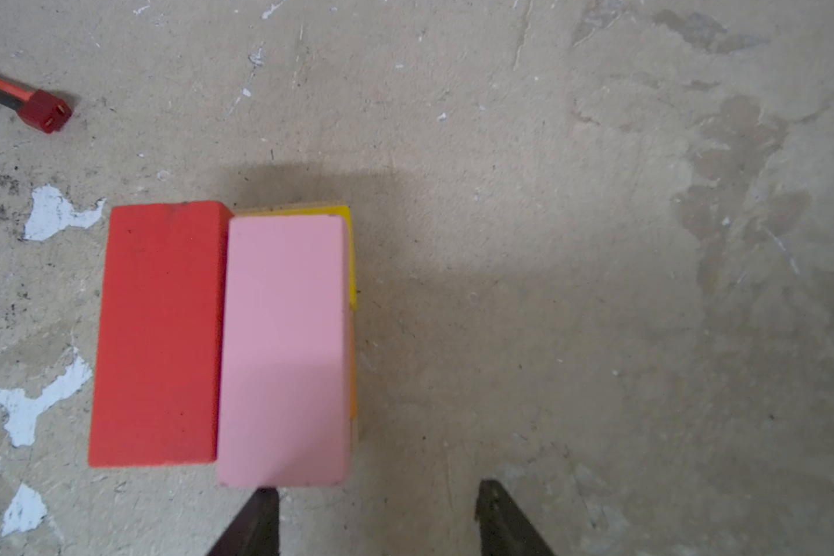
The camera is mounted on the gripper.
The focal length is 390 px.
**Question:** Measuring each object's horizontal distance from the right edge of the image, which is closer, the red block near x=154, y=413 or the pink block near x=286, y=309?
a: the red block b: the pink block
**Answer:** b

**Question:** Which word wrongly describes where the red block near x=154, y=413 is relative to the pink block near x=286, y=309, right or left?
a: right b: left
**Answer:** a

